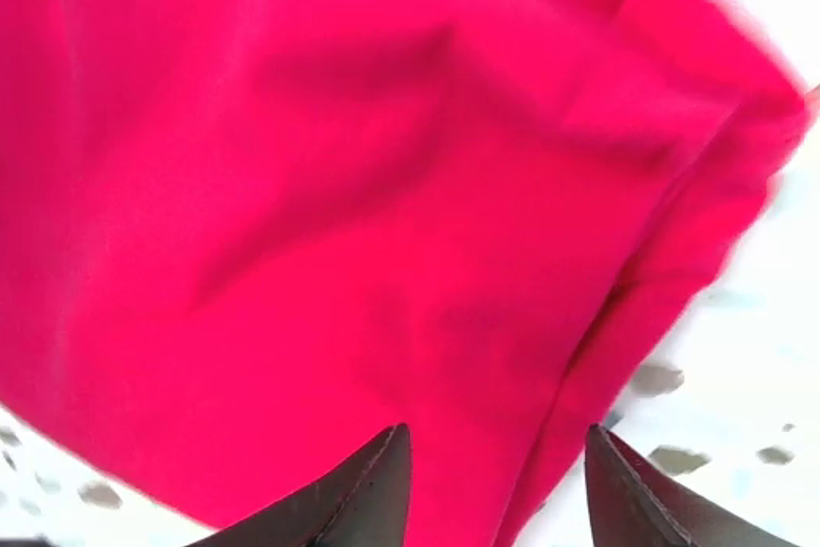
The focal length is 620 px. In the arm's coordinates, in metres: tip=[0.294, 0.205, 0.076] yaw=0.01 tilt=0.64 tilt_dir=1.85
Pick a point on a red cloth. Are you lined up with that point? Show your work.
Red cloth: pixel (301, 215)
Spot straight below the gripper: (527, 383)
Error right in the picture ≈ -0.066 m
Error up in the picture ≈ 0.052 m
Picture right, in the arm's axes = (cos(yaw), sin(yaw)) = (cos(0.01), sin(0.01)) = (1.000, 0.010)
Picture up, in the arm's axes = (-sin(yaw), cos(yaw)) = (-0.010, 1.000)
Move = error right · picture right + error up · picture up = -0.066 · (1.000, 0.010) + 0.052 · (-0.010, 1.000) = (-0.067, 0.051) m
Goal = tip + move = (0.294, 0.205) + (-0.067, 0.051) = (0.227, 0.256) m
Distance to move = √((-0.067)² + 0.051²) = 0.084 m
Lined up (within 0.02 m)? 0.084 ≥ 0.02, so no
